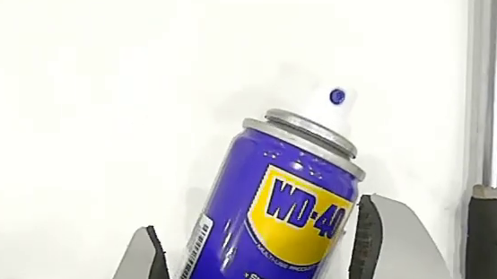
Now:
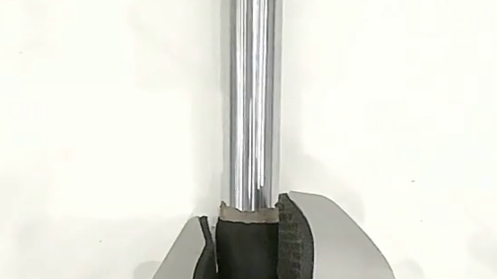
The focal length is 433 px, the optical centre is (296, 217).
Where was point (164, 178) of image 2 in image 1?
[410, 169]
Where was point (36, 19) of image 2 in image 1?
[316, 51]
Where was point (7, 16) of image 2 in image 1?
[294, 49]
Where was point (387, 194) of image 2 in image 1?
out of view
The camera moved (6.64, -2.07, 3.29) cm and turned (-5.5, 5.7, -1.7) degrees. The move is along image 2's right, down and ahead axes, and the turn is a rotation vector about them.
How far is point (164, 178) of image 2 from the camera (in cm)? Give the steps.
Match in image 1: (410, 169)
Lens distortion: small
With the camera's turn undone = (410, 169) rotated by (5.5, -5.7, 1.7) degrees = (368, 131)
Parallax in x = 368 - 164 = 204 px
Pixels from centre = 368 - 296 = 72 px
Depth = (focal length * move right - pixels from centre * move ahead) / parallax = (433 * 6.64 - 72 * 3.29) / 204 = (2875.12 - 236.88) / 204 = 2638.24 / 204 = 12.9 cm
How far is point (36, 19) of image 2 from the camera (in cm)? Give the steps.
Match in image 1: (316, 51)
Lens distortion: small
With the camera's turn undone = (316, 51) rotated by (5.5, -5.7, 1.7) degrees = (279, 1)
Parallax in x = 279 - 36 = 243 px
Pixels from centre = 279 - 296 = -17 px
Depth = (focal length * move right - pixels from centre * move ahead) / parallax = (433 * 6.64 - (-17) * 3.29) / 243 = (2875.12 - (-55.93)) / 243 = 2931.05 / 243 = 12.1 cm
